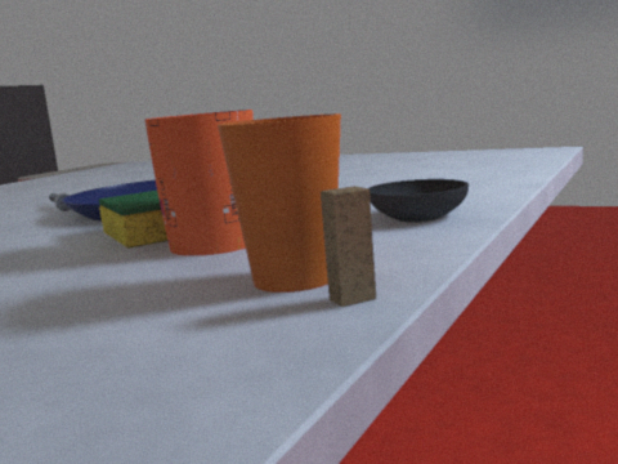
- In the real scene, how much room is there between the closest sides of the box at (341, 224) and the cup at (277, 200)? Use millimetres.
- approx. 19 mm
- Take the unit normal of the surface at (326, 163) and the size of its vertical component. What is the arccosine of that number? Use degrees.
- approx. 84 deg
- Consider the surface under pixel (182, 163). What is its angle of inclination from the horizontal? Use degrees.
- approx. 87 deg
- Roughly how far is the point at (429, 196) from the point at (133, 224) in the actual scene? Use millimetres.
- approx. 254 mm
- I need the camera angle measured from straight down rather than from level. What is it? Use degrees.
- approx. 78 deg
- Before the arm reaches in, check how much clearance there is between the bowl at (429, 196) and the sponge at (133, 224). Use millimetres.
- approx. 161 mm
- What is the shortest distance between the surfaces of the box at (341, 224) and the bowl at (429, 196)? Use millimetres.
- approx. 172 mm
